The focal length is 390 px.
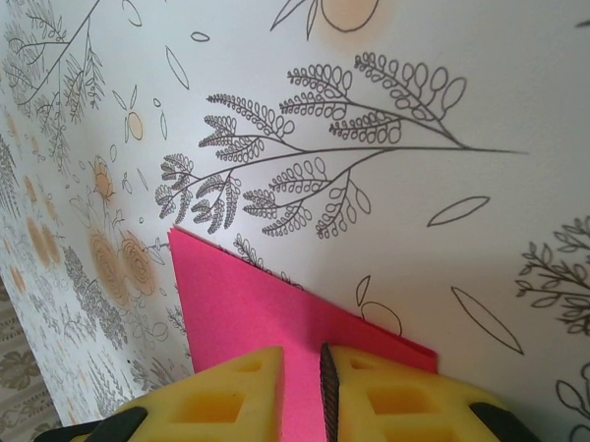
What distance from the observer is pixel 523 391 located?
0.06 meters

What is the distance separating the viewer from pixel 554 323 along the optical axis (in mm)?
55

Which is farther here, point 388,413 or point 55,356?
point 55,356

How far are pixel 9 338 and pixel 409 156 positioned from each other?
0.79 m

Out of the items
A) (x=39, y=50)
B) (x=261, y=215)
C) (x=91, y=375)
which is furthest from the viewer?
(x=91, y=375)

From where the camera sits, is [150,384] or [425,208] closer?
[425,208]

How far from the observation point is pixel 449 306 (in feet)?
0.22

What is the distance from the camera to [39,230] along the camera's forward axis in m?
0.28

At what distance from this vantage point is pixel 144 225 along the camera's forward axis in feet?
0.48

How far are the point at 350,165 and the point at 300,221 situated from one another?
0.065 feet

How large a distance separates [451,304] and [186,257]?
0.294ft

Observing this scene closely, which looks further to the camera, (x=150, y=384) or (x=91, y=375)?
(x=91, y=375)

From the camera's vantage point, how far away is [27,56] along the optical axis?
181mm

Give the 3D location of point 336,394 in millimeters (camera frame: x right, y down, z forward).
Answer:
(8, 33, 74)

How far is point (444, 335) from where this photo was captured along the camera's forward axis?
69 millimetres

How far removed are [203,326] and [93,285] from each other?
0.12m

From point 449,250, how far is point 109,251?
16.7 centimetres

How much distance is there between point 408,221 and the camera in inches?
2.61

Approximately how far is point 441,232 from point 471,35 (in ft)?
0.10

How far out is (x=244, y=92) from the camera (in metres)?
0.09

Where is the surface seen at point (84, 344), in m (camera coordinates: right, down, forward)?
(-0.162, 0.095, 0.297)

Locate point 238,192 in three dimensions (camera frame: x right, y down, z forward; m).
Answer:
(-0.014, -0.007, 0.098)

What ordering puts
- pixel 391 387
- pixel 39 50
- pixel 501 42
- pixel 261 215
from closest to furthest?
pixel 501 42 < pixel 391 387 < pixel 261 215 < pixel 39 50
